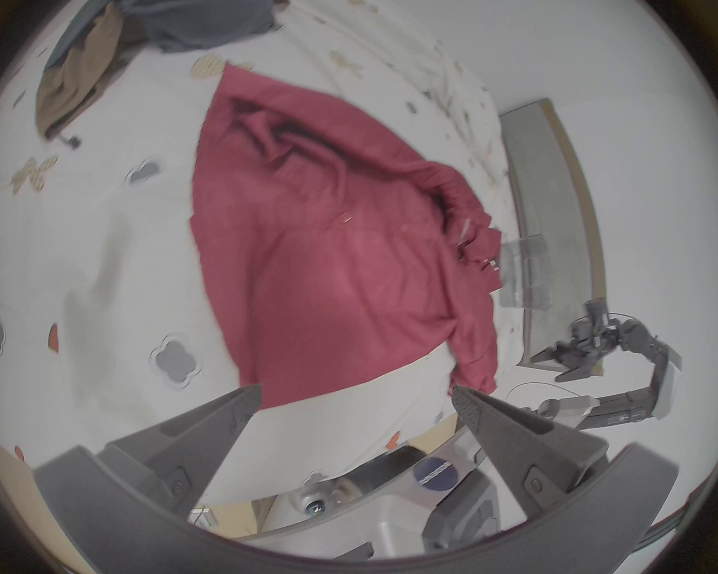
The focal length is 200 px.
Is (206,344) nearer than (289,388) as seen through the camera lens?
Yes

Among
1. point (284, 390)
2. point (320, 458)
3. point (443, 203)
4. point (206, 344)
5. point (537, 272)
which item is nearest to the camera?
point (206, 344)

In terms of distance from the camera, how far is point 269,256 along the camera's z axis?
17.7cm

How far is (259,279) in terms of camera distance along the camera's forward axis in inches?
6.66

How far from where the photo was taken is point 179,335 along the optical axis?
133 millimetres

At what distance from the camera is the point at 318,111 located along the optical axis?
0.160 metres

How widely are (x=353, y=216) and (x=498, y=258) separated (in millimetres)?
484

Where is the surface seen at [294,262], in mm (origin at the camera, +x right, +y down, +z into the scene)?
(-63, -24, 191)

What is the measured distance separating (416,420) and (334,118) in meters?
0.456

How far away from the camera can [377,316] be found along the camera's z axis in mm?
253

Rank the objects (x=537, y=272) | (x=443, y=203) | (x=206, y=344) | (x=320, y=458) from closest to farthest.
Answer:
1. (x=206, y=344)
2. (x=320, y=458)
3. (x=443, y=203)
4. (x=537, y=272)

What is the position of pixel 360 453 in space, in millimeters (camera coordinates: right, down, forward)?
(4, 241, 240)

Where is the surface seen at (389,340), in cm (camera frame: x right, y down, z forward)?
(4.1, 7.0, 26.0)

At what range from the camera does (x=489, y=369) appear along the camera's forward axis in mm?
340

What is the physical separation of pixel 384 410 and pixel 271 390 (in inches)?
7.02

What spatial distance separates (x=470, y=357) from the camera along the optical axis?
0.331 m

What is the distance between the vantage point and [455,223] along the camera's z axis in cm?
33.0

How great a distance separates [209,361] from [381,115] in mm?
441

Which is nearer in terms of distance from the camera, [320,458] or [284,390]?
[284,390]

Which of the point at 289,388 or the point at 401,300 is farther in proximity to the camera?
the point at 401,300

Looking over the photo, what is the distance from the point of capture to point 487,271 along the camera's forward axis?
462 mm

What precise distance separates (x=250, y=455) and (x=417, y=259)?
0.335m

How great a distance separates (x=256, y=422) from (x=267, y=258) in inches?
6.50
